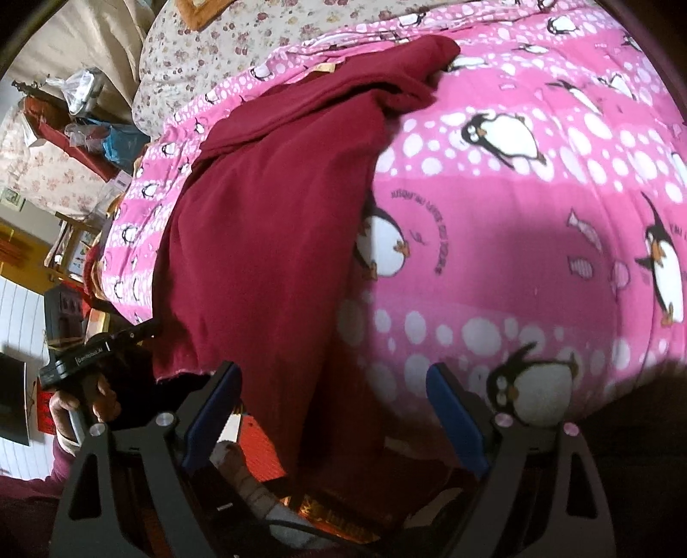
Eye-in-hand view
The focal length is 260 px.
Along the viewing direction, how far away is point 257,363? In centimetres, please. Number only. 14.2
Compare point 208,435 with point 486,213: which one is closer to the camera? point 208,435
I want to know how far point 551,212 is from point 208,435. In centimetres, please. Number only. 17.3
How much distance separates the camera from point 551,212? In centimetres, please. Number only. 9.0
